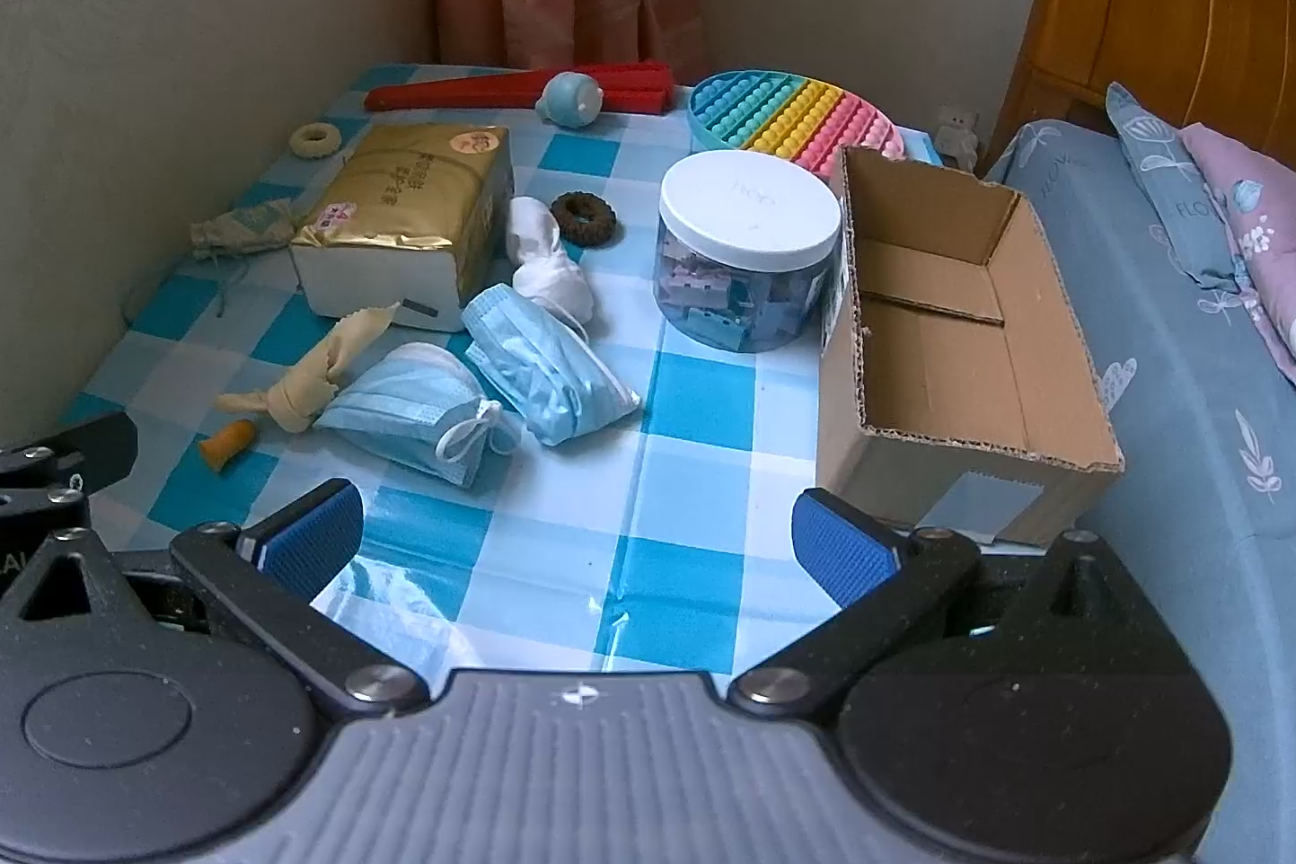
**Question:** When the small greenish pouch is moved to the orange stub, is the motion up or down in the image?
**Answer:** down

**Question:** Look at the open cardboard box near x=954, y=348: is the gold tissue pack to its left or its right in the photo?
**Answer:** left

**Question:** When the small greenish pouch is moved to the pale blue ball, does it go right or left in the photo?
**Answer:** right

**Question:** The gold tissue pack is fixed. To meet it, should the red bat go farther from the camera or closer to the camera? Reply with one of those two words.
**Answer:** closer

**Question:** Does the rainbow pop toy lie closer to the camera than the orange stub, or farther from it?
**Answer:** farther

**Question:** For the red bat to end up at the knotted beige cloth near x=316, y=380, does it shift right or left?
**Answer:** left

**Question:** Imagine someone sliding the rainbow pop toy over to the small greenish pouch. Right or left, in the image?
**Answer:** left

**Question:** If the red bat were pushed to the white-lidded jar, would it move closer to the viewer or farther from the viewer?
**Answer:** closer

